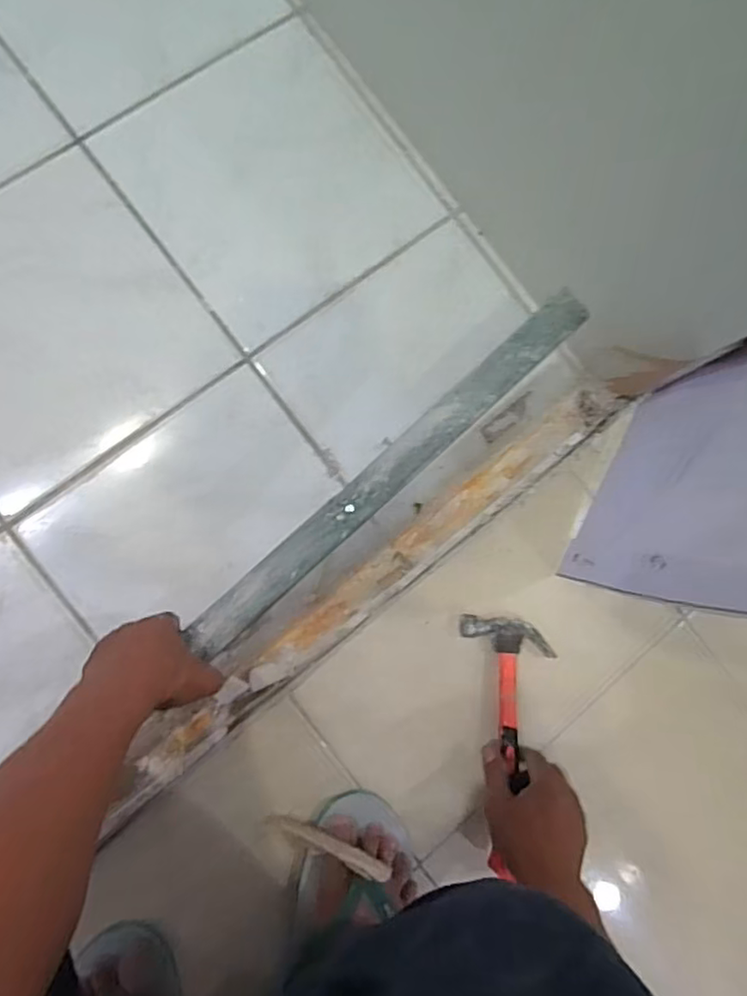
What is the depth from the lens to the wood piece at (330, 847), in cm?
58.7
